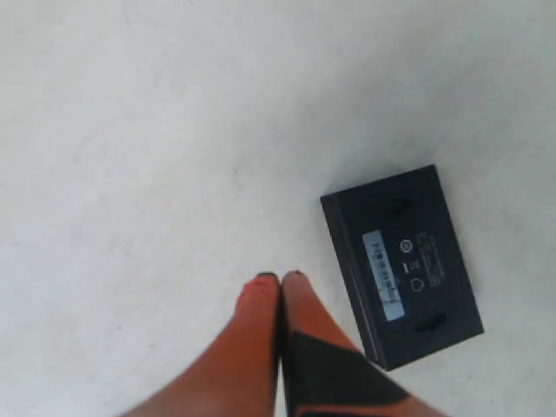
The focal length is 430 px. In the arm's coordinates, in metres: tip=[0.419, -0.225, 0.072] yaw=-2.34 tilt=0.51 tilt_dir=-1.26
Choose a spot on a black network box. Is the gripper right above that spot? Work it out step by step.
Black network box: at (408, 286)
Where the gripper would land: (235, 272)
Gap right in the image ≈ 0.075 m
Gap up in the image ≈ -0.005 m
Image right, in the arm's axes = (cos(yaw), sin(yaw)) = (cos(-2.34), sin(-2.34)) = (-0.696, -0.718)
Image up, in the arm's axes = (-sin(yaw), cos(yaw)) = (0.718, -0.696)
Move = gap right × image right + gap up × image up = 0.075 × (-0.696, -0.718) + (-0.005) × (0.718, -0.696) = (-0.056, -0.050) m
Target = tip + move = (0.419, -0.225) + (-0.056, -0.050) = (0.363, -0.275) m
Distance to move = √((-0.056)² + (-0.050)²) = 0.075 m
Lined up (within 0.02 m)? 0.075 ≥ 0.02, so no
